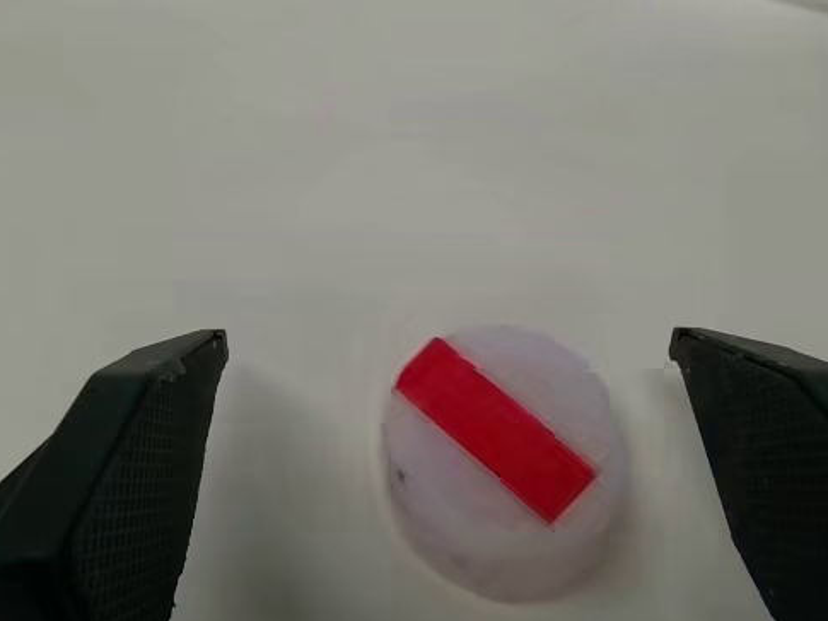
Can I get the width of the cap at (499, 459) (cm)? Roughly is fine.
About 4 cm across.
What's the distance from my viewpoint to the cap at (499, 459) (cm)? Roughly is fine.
Close to 9 cm.
